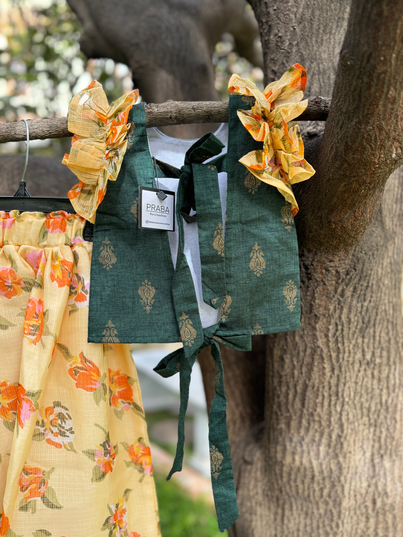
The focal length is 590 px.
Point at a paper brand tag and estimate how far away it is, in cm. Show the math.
Location: (156, 210)
Edge pixels: (144, 186), (167, 231)
Size in the image = sqrt((167 - 144)^2 + (231 - 186)^2) = 51 px
Physical size: about 7.1 cm
Depth = focal length * physical size / size in the image = 590 * 7.1 / 51 = 82.1 cm
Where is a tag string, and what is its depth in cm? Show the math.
Location: (154, 173)
Edge pixels: (153, 157), (158, 191)
Size in the image = sqrt((158 - 153)^2 + (191 - 157)^2) = 34 px
Physical size: about 5.0 cm
Depth = focal length * physical size / size in the image = 590 * 5.0 / 34 = 86.8 cm
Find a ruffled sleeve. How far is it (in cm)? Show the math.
Location: (276, 131)
Edge pixels: (271, 84), (293, 215)
Size in the image = sqrt((293 - 271)^2 + (215 - 84)^2) = 133 px
Physical size: about 18.3 cm
Depth = focal length * physical size / size in the image = 590 * 18.3 / 133 = 81.2 cm
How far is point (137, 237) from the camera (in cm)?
84.2
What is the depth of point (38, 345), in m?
0.837
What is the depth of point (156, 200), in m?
0.824
